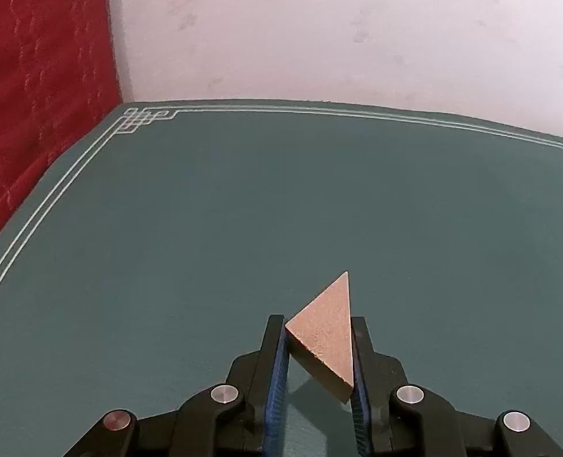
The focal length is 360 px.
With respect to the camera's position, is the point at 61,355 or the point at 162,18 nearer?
the point at 61,355

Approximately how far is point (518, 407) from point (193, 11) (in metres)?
0.57

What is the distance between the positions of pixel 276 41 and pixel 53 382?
46.6cm

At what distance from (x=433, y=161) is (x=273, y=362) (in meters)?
0.32

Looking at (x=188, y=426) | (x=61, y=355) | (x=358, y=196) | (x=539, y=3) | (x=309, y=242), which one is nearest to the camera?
(x=188, y=426)

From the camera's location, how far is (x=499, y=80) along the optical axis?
411 millimetres

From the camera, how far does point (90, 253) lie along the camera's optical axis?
0.25 metres

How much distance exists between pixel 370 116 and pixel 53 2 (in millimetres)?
420

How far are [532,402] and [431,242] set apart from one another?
141 mm

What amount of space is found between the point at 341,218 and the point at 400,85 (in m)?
0.29

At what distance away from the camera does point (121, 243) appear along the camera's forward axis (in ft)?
0.84

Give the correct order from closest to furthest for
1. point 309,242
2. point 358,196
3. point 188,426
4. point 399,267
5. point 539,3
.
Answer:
point 188,426
point 399,267
point 309,242
point 358,196
point 539,3

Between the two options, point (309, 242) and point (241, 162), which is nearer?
point (309, 242)

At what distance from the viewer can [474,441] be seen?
60 millimetres

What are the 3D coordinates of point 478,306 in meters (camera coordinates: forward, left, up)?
(0.207, -0.130, -0.052)

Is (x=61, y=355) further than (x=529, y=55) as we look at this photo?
No

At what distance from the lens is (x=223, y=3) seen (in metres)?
0.42

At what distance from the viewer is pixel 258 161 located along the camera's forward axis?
0.34m

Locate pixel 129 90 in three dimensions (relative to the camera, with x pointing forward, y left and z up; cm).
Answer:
(52.3, 25.7, 22.9)

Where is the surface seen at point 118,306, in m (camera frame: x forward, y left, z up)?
(0.213, 0.108, -0.050)

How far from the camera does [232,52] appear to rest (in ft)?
1.52

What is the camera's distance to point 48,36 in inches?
11.53

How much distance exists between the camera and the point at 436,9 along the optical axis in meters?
0.37
